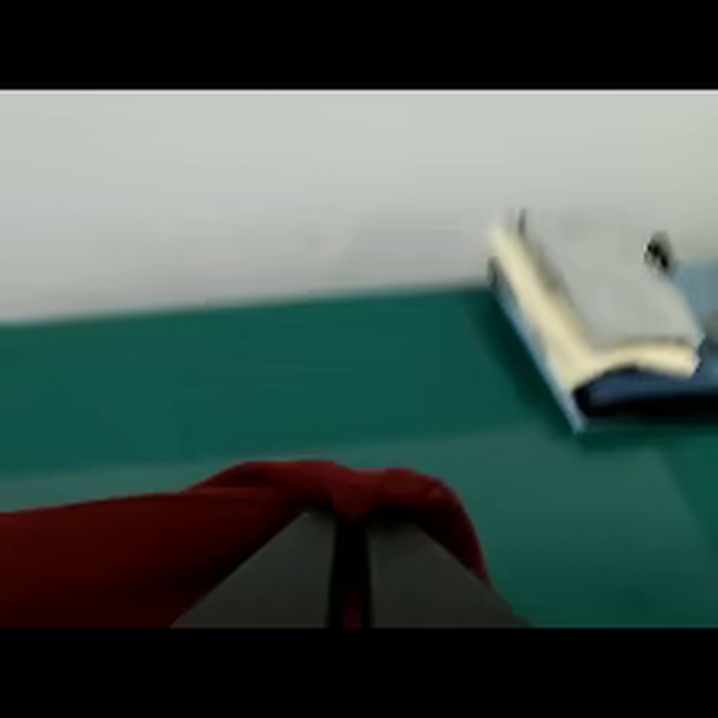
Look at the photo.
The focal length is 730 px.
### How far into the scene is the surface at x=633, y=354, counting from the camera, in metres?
Roughly 0.623 meters.

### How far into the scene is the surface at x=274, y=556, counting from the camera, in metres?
Roughly 0.129 meters.

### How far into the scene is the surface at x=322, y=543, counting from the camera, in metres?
Roughly 0.137 meters.

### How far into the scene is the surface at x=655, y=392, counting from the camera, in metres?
Roughly 0.630 meters.

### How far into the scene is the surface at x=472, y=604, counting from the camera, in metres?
Roughly 0.111 meters.

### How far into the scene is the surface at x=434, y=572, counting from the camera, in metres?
Roughly 0.122 meters.

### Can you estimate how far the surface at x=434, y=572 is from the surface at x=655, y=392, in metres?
Roughly 0.577 meters.

